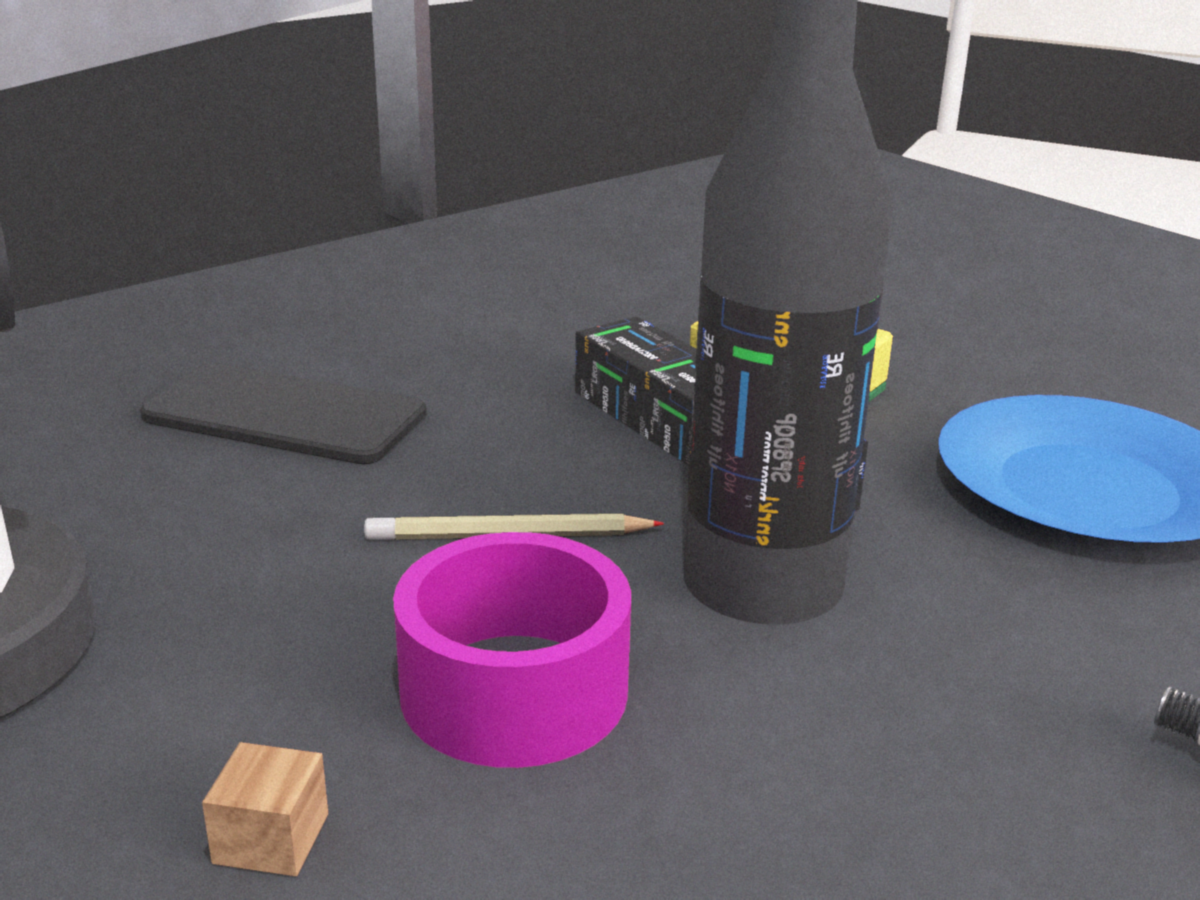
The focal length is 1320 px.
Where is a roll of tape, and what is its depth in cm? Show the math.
Location: (513, 687)
Edge pixels: (397, 650), (628, 650)
Size in pixels = 628 - 397 = 231 px
Real size ≈ 8.9 cm
Distance = focal length × real size / size in pixels = 1320 × 8.9 / 231 = 50.9 cm
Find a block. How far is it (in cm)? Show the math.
Location: (266, 809)
Edge pixels: (256, 869), (273, 747)
Size in pixels = √((273 - 256)² + (869 - 747)²) = 123 px
Real size ≈ 4.1 cm
Distance = focal length × real size / size in pixels = 1320 × 4.1 / 123 = 44.0 cm
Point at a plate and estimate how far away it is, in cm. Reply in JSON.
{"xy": [1080, 465], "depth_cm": 72.3}
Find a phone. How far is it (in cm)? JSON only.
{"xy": [286, 412], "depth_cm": 75.1}
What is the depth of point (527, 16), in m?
5.301
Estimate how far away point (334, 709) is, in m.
0.534
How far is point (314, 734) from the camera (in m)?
0.520
